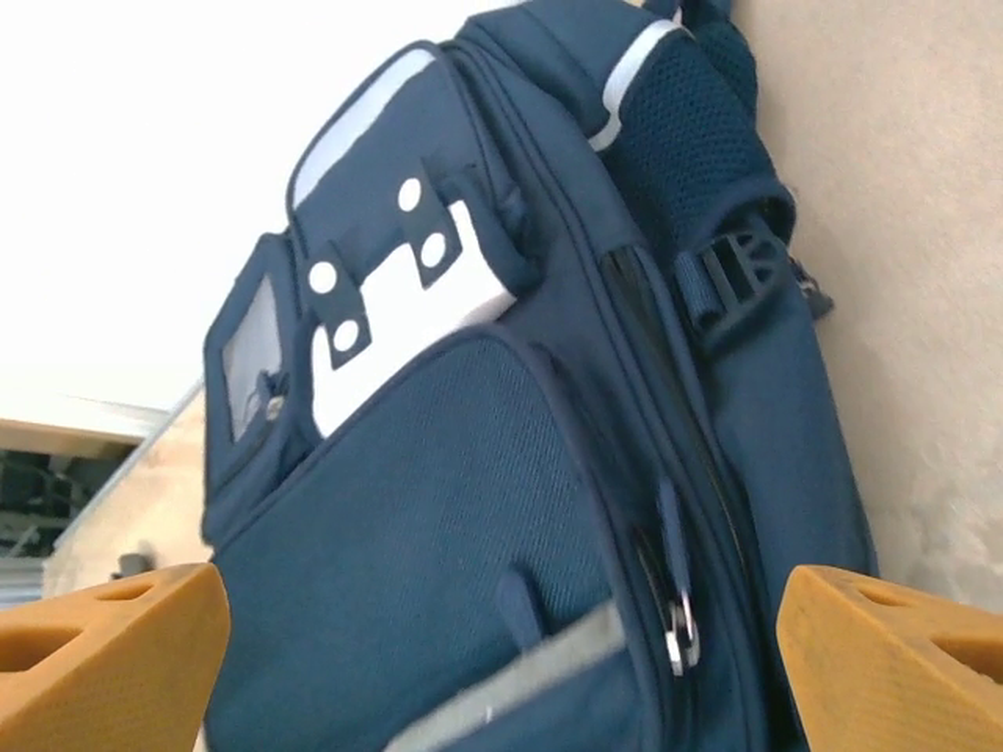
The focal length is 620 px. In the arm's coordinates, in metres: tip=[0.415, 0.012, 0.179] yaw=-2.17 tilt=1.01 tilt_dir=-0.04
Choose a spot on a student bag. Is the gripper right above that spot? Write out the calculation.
Student bag: pixel (439, 517)
Spot straight below the gripper: (719, 592)
Offset right in the picture ≈ -0.087 m
Offset up in the picture ≈ 0.023 m
Picture right, in the arm's axes = (cos(yaw), sin(yaw)) = (cos(-2.17), sin(-2.17)) = (-0.564, -0.826)
Picture up, in the arm's axes = (-sin(yaw), cos(yaw)) = (0.826, -0.564)
Move = offset right × picture right + offset up × picture up = -0.087 × (-0.564, -0.826) + 0.023 × (0.826, -0.564) = (0.068, 0.059) m
Target = tip + move = (0.415, 0.012) + (0.068, 0.059) = (0.483, 0.071) m
Length of the move = √(0.068² + 0.059²) = 0.090 m
Lined up (within 0.02 m)? 0.090 ≥ 0.02, so no
